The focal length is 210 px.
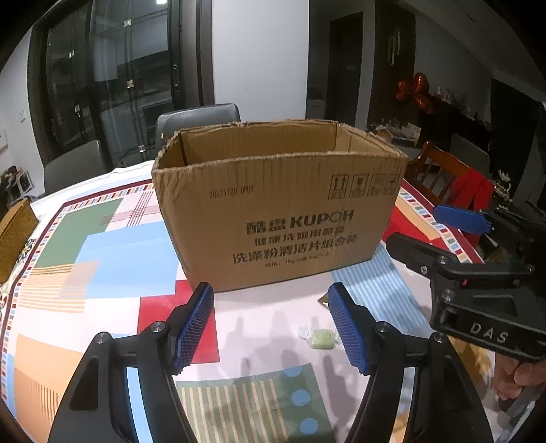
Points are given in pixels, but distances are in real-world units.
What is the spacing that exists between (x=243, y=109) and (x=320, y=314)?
128.9 centimetres

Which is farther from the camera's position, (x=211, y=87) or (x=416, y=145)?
(x=416, y=145)

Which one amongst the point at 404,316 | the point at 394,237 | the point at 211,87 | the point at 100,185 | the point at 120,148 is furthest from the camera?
the point at 120,148

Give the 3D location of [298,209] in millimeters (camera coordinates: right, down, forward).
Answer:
(23, -19, 172)

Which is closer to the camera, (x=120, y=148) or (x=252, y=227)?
(x=252, y=227)

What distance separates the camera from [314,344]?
0.586 ft

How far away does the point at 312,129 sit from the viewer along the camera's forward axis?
0.269 meters

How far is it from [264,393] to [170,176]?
0.195 m

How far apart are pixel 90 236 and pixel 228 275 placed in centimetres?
32.3

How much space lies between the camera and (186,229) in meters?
0.159

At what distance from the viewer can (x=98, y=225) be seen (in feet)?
1.059

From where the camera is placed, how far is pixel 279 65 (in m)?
0.989

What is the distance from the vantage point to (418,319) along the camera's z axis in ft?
0.629

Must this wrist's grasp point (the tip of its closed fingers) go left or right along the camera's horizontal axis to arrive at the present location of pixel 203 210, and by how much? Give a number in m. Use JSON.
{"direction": "left", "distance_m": 0.050}

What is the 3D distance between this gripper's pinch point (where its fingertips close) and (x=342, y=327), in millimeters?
56

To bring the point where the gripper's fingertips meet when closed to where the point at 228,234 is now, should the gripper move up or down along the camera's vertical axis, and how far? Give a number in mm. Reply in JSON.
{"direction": "up", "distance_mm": 32}

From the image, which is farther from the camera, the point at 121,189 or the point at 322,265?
the point at 121,189

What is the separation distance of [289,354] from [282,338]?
1.9cm

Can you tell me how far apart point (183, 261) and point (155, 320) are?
3.44 inches

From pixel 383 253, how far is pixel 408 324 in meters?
0.113

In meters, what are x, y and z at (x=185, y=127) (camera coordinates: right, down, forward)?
(-0.357, -0.435, 0.748)

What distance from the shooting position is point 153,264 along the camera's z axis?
0.257 m

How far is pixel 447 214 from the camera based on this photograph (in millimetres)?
133

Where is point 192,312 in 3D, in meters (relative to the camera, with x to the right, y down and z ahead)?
(-0.036, 0.037, 0.086)

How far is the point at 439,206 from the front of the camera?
0.456ft

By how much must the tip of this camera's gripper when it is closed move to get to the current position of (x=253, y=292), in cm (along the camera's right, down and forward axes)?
(-1.9, 3.4, 10.1)

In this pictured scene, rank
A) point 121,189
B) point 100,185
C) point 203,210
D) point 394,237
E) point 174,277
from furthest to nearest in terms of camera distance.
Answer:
point 100,185 → point 121,189 → point 174,277 → point 203,210 → point 394,237
